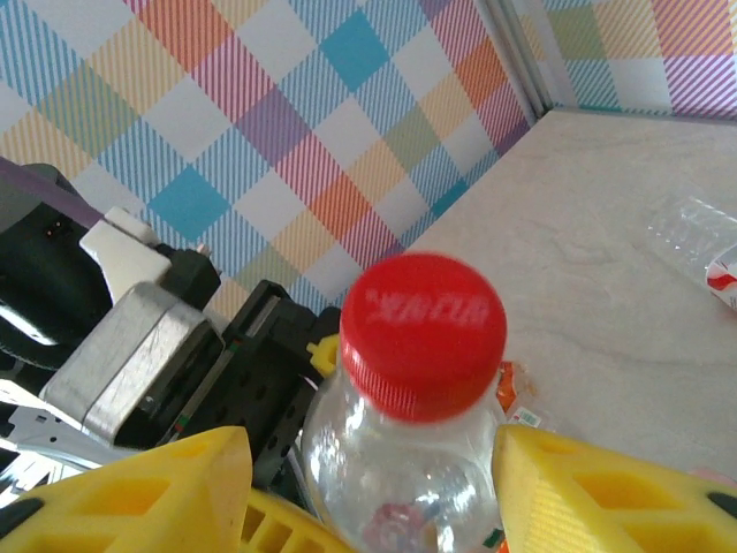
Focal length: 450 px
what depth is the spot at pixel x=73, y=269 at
18.0 cm or so.
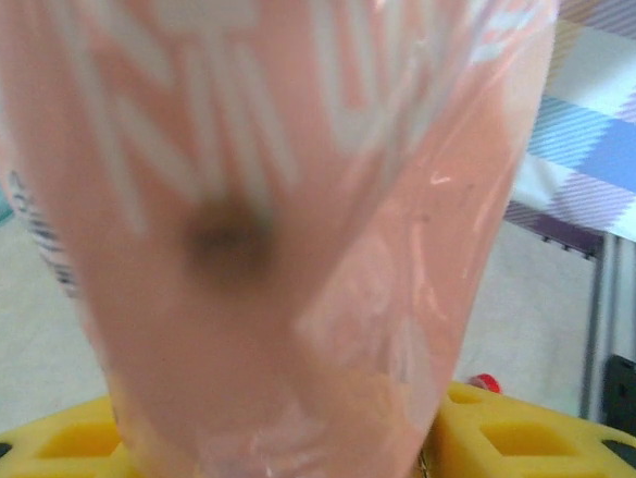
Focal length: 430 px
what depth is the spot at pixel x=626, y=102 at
52.5 cm or so.
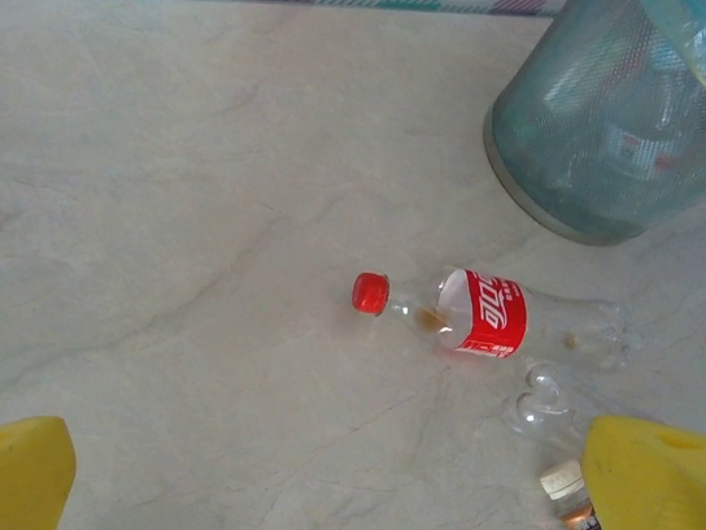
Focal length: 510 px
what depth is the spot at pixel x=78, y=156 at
39.4 cm or so.
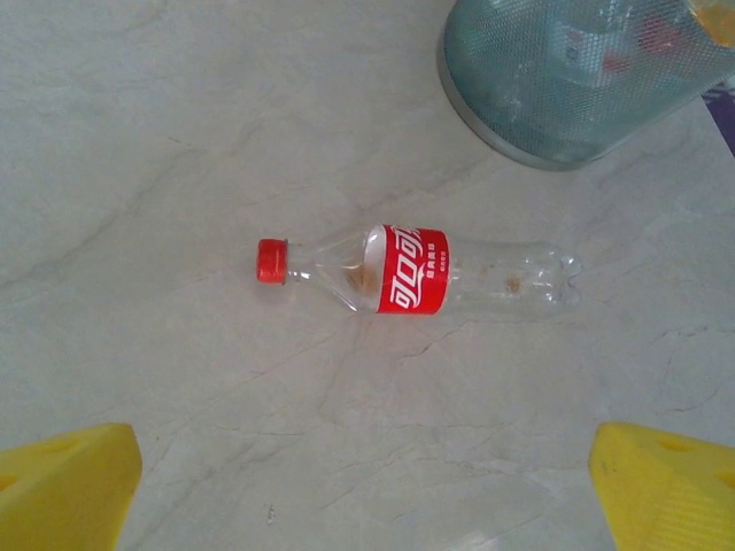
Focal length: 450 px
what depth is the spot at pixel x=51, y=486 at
6.8 cm or so.
